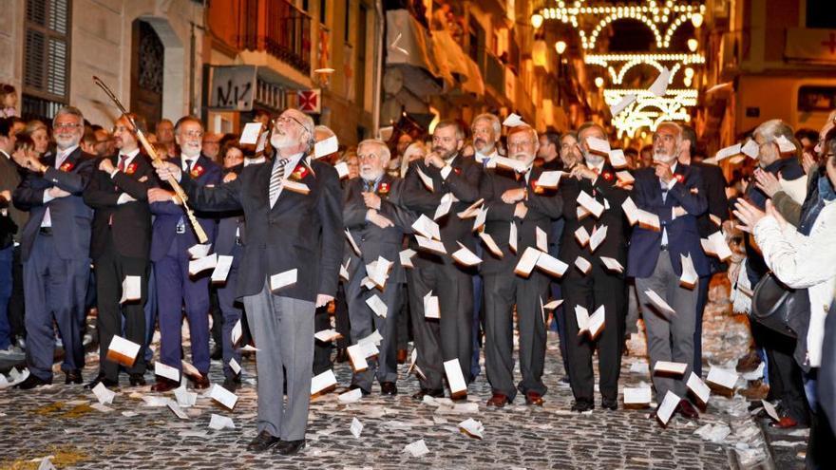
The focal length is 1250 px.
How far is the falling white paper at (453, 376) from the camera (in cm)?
971.1
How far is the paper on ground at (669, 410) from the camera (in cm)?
886.7
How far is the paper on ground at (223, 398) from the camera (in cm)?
853.9
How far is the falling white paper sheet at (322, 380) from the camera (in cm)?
875.8
